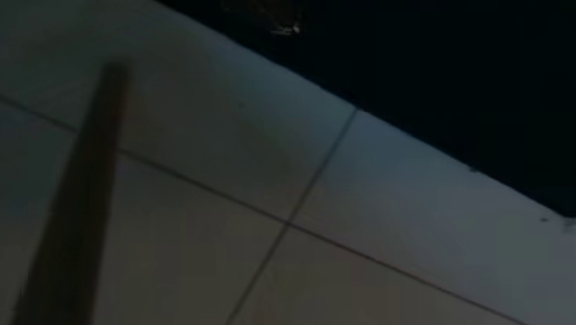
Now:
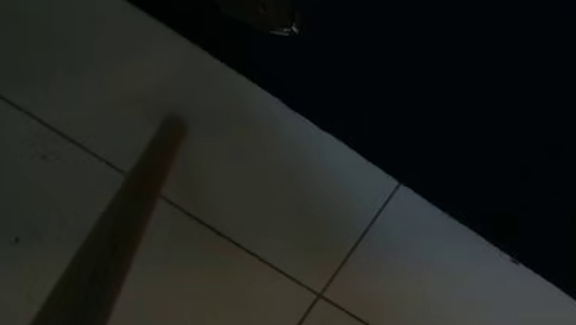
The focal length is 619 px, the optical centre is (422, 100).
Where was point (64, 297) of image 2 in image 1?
[54, 261]
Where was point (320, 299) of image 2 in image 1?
[289, 227]
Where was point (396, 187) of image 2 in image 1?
[354, 112]
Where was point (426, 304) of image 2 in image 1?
[391, 219]
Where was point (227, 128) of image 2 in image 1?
[175, 70]
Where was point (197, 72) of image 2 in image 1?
[136, 16]
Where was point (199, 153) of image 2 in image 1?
[149, 98]
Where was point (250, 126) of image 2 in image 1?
[200, 67]
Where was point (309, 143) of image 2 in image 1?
[263, 78]
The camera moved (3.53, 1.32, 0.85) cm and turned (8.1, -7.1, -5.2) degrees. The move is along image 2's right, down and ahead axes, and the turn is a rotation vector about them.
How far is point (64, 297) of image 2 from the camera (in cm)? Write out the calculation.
Match in image 1: (54, 261)
Lens distortion: too large to triangulate
Depth ≈ 41.9 cm
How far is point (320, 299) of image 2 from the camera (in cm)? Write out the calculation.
Match in image 1: (289, 227)
Lens distortion: small
With the camera's turn undone = (289, 227) rotated by (-8.1, 7.1, 5.2) degrees = (349, 308)
Disparity in x = 349 - 320 = 29 px
Pixels from centre = 349 - 422 = -73 px
Depth = (focal length · move right - pixels from centre · move ahead) / disparity = (619 · 3.53 - (-73) · 0.85) / 29 = (2185.07 - (-62.05)) / 29 = 2247.12 / 29 = 77.5 cm
